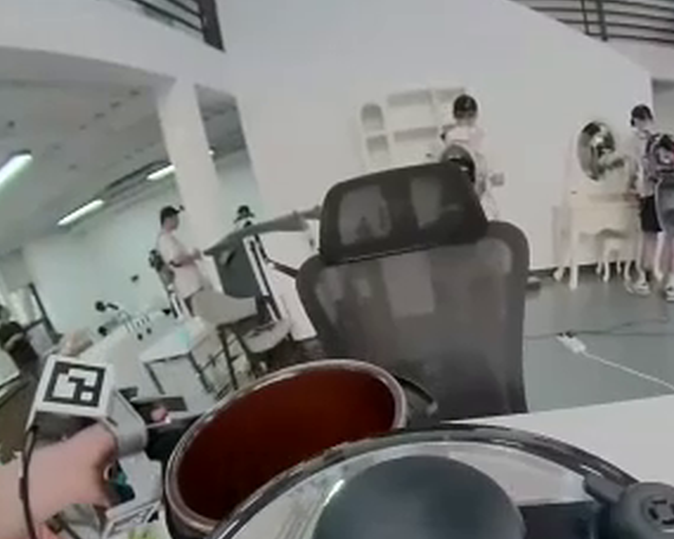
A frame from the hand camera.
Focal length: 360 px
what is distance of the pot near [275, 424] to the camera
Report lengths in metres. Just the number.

0.362

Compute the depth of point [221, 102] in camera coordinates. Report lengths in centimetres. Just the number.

397.3

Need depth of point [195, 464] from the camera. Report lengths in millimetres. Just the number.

296

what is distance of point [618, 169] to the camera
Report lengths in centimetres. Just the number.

300.3

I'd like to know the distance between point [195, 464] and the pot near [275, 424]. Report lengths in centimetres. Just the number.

9.5

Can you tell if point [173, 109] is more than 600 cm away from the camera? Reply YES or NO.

NO

